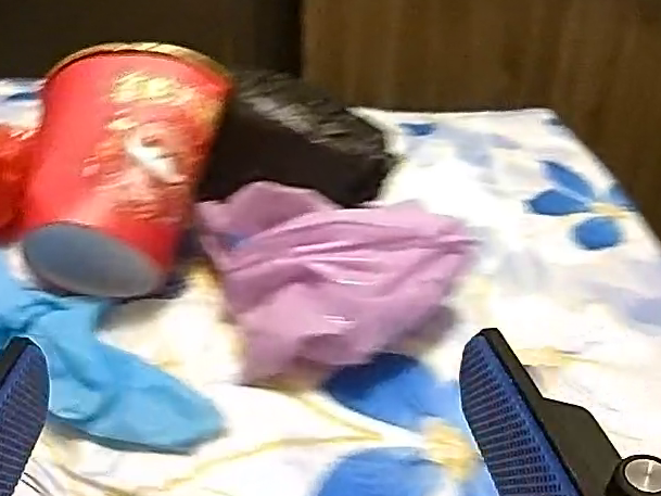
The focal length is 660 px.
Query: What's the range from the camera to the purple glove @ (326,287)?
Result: Looks like 20.1 cm.
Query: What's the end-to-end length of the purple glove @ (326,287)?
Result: Best guess, 8.8 cm.
